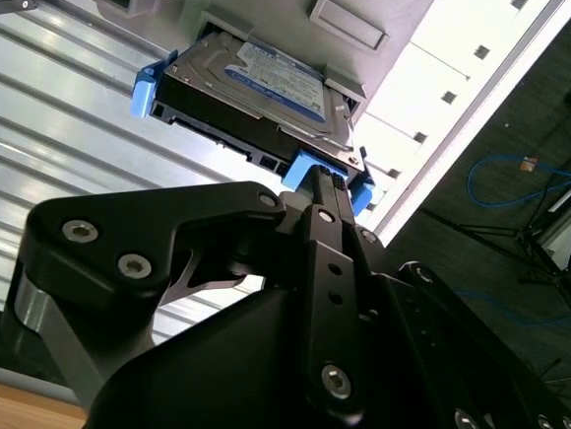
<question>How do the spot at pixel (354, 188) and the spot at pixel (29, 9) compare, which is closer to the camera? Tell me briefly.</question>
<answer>The spot at pixel (354, 188), I think.</answer>
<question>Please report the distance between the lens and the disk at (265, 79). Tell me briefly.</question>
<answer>Estimated at 21.7 cm.</answer>
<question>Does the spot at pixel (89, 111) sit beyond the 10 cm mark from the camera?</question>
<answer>yes</answer>
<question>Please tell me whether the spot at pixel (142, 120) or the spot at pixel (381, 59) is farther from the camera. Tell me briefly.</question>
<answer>The spot at pixel (142, 120), I'd say.</answer>
